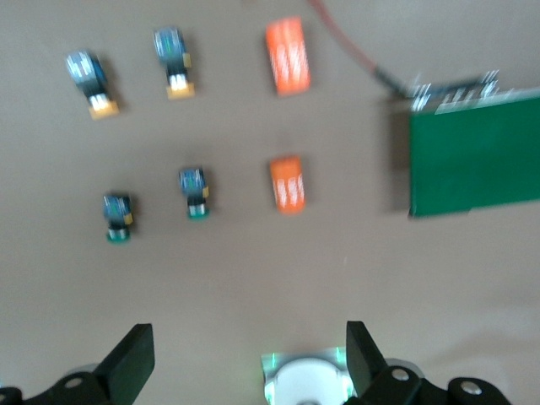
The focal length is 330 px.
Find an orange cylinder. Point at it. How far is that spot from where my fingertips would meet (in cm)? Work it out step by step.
Where the fingertips would meet: at (252, 329), depth ≈ 16.4 cm
Orange cylinder: at (285, 42), depth ≈ 40.9 cm
Forward = object depth - fingertip depth = 40.9 - 16.4 = 24.5 cm
Right of the fingertips ≈ 2.7 cm
Down from the fingertips ≈ -26.8 cm
Straight-line distance = sqrt(forward^2 + right^2 + down^2) = sqrt(24.5^2 + 2.7^2 + (-26.8)^2) = 36.4 cm
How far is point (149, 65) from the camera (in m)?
0.462
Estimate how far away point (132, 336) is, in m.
0.134
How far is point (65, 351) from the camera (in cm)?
67.7
